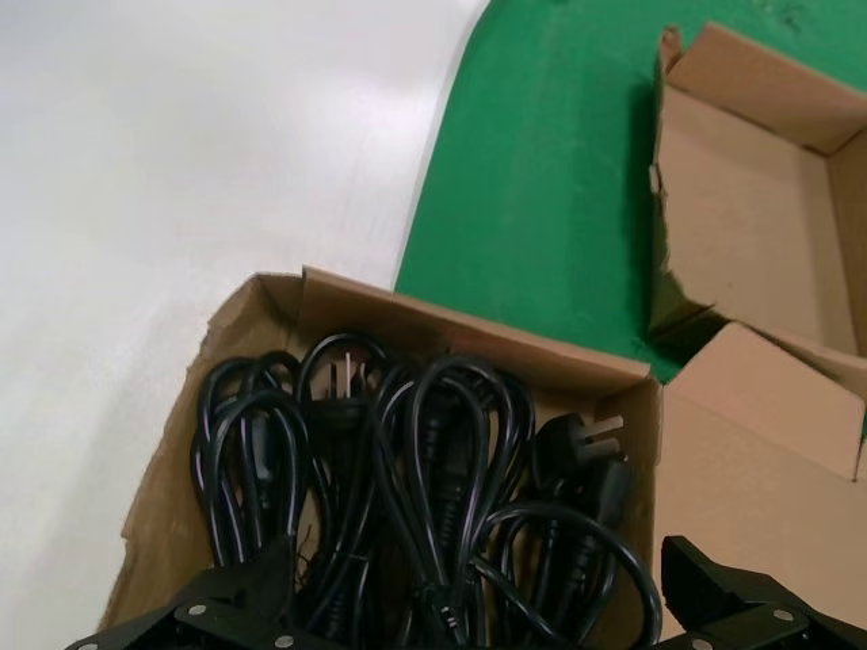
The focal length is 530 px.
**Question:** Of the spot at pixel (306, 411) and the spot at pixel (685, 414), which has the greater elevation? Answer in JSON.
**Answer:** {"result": "spot at pixel (685, 414)"}

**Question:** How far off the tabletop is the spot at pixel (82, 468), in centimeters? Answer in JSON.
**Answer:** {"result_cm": 0.0}

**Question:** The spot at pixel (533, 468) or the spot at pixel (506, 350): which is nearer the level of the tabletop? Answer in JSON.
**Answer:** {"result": "spot at pixel (533, 468)"}

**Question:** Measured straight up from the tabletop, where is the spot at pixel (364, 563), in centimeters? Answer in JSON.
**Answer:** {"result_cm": 2.2}

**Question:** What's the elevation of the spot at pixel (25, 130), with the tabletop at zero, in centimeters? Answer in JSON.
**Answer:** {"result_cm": 0.0}

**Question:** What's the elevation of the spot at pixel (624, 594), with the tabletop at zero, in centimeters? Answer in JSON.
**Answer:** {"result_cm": 4.1}

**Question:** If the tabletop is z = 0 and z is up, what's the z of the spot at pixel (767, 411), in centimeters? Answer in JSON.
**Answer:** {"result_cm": 4.0}

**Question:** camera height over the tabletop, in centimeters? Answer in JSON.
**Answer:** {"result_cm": 27.2}

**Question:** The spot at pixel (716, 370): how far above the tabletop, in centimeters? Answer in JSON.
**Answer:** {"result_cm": 5.5}

